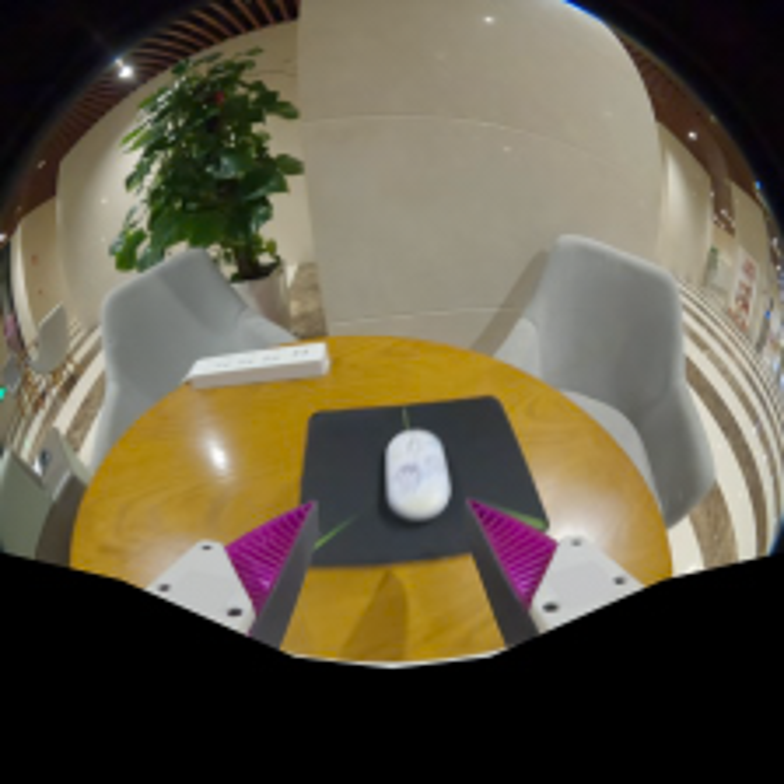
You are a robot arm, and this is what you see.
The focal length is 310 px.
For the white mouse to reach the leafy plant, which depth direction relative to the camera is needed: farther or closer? farther
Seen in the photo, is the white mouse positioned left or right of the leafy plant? right
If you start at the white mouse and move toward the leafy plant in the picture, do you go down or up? up
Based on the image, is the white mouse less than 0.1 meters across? Yes.
